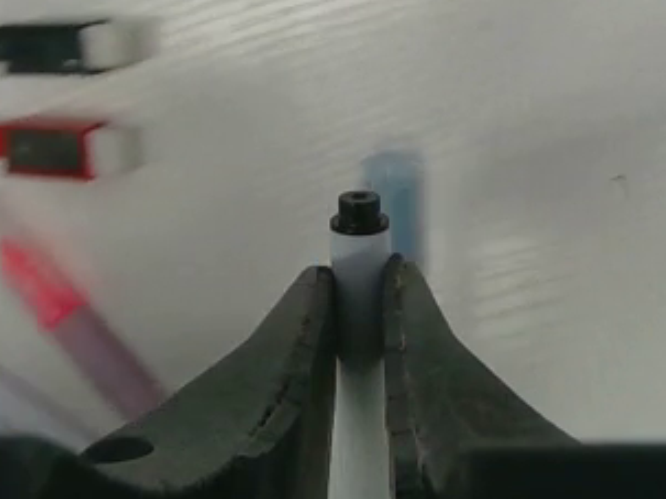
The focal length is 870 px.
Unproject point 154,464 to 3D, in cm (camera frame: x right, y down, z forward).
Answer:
(-1.4, 1.6, 7.0)

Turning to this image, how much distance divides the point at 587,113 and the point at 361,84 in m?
0.050

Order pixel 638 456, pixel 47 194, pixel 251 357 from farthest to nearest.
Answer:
1. pixel 47 194
2. pixel 251 357
3. pixel 638 456

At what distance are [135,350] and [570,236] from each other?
116 mm

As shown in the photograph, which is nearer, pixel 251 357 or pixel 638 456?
pixel 638 456

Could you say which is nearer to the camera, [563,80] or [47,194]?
[563,80]

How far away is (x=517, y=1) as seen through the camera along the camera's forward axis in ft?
0.573

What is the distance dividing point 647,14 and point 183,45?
0.103 meters

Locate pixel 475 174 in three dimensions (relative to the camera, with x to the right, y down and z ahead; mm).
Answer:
(31, -17, 189)

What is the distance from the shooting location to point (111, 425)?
24.2 centimetres

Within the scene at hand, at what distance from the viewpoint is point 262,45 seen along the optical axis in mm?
194

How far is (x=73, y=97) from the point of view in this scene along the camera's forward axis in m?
0.212

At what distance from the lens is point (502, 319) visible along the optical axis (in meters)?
0.200

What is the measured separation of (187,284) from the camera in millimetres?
221

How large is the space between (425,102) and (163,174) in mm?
67

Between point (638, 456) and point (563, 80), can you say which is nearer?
point (638, 456)

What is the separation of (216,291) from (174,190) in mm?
27

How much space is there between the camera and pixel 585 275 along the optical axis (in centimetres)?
19.1

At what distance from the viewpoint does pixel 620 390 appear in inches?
7.77

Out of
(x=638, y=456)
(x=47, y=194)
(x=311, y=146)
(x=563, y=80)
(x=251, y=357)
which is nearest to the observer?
(x=638, y=456)

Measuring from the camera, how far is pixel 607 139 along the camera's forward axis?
17.9 cm

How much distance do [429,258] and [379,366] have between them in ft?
0.331

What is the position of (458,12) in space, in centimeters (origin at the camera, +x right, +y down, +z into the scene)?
(2.6, -5.0, 17.9)
